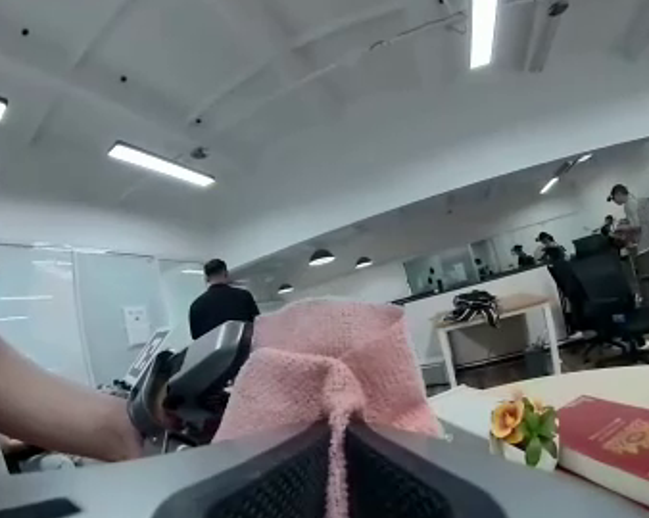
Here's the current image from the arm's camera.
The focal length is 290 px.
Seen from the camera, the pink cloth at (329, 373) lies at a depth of 0.4 ft.
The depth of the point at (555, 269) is 7.8 ft.
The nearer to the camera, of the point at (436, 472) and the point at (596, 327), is the point at (436, 472).
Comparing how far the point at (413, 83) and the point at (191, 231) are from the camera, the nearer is the point at (413, 83).
